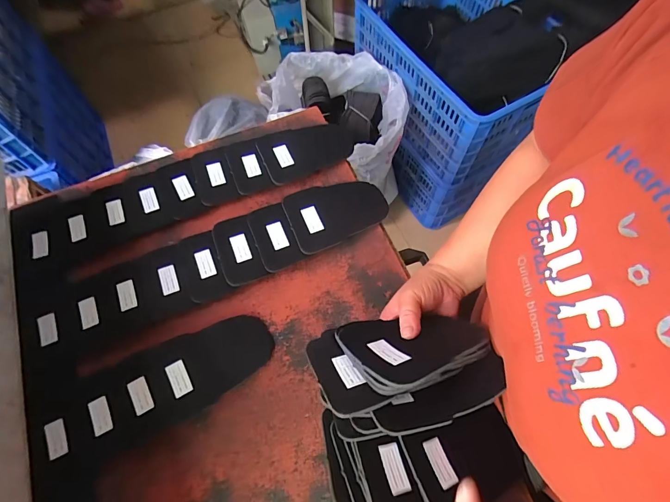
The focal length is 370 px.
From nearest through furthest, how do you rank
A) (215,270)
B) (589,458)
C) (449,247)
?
(589,458), (449,247), (215,270)

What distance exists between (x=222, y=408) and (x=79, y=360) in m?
0.191

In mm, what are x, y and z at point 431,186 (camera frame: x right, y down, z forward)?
(320, -217, 1235)

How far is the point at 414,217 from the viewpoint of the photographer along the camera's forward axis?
1410 mm

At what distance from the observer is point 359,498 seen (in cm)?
34.4

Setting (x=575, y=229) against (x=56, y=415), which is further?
(x=56, y=415)

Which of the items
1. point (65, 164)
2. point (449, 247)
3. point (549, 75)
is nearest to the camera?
point (449, 247)

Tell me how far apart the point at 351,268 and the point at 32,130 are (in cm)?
108.7

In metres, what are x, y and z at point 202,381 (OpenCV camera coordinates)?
(-0.158, 0.155, 0.441)

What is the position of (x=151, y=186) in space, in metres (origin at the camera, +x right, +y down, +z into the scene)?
(-0.268, -0.095, 0.544)

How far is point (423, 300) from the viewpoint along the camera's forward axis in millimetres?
392

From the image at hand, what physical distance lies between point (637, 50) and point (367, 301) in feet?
1.155

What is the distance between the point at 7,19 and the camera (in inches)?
43.04

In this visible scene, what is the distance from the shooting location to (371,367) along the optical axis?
317mm

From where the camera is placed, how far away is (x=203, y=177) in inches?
21.77

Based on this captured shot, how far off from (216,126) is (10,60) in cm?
58.3

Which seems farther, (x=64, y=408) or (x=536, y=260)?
(x=64, y=408)

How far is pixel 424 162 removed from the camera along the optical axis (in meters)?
1.210

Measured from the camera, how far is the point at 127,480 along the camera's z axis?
0.407 metres

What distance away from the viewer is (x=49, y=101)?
1.212 m

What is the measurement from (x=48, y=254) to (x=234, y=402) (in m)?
0.339

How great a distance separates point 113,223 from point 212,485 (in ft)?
1.204
